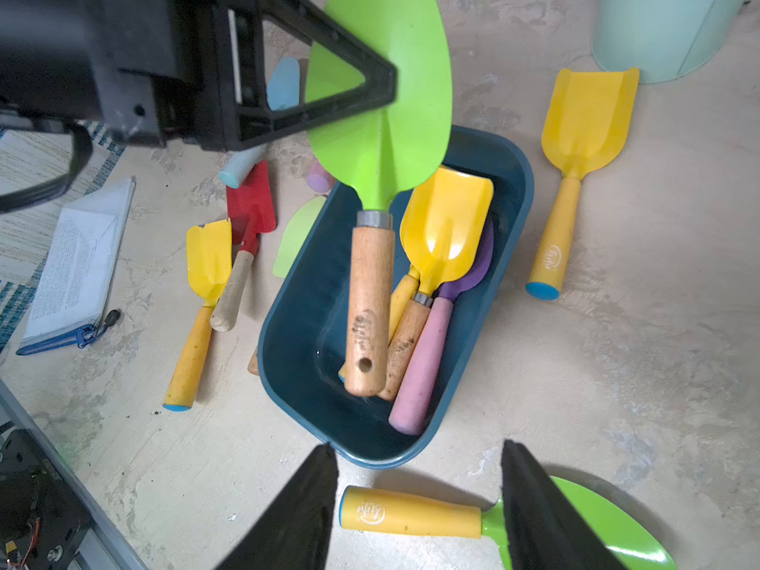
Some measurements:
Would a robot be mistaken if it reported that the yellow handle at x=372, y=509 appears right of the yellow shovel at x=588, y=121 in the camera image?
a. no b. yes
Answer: b
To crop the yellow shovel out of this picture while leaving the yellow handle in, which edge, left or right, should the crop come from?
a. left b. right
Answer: b
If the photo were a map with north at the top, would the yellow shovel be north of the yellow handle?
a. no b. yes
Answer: b
